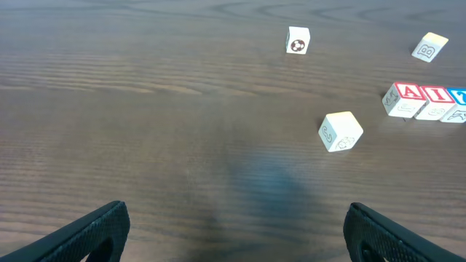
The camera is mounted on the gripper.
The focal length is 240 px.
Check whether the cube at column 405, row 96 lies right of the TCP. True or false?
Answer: true
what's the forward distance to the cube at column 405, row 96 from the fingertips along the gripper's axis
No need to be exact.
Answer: approximately 19 cm
